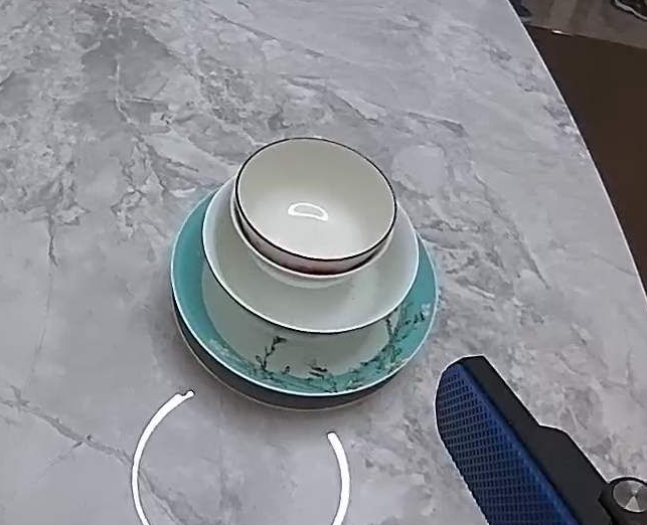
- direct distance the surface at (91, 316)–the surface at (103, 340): 0.023 m
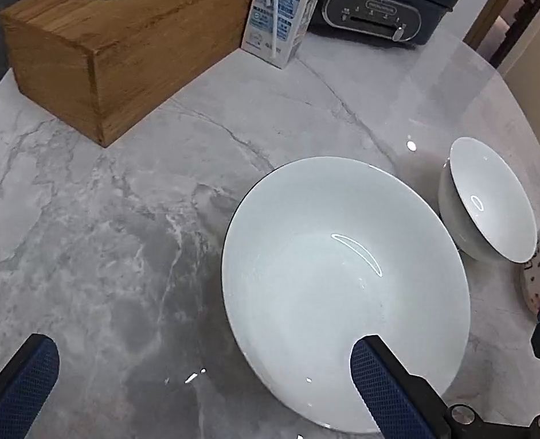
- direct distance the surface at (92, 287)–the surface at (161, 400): 0.084 m
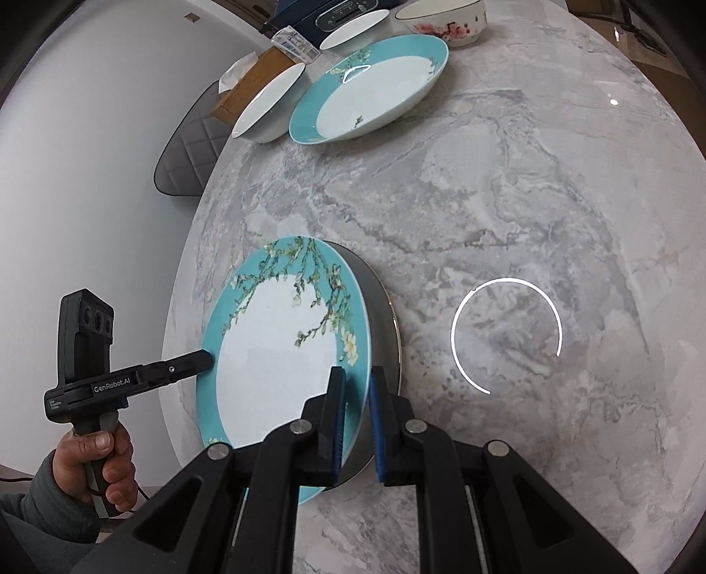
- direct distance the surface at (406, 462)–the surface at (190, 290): 0.447 m
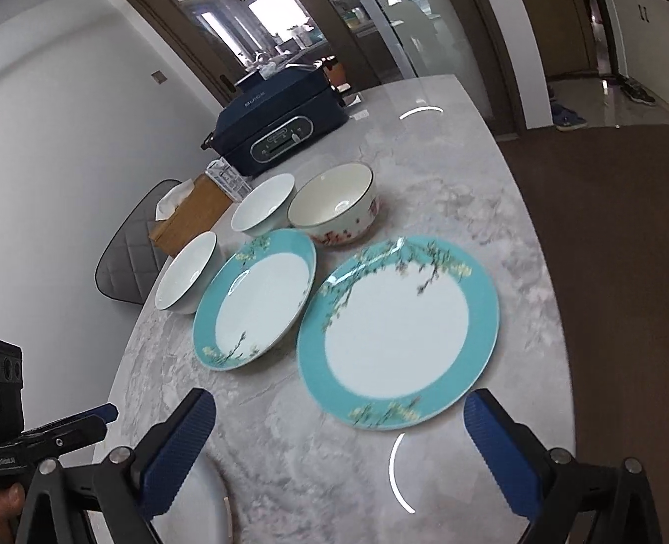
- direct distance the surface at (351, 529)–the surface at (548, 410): 0.168 m
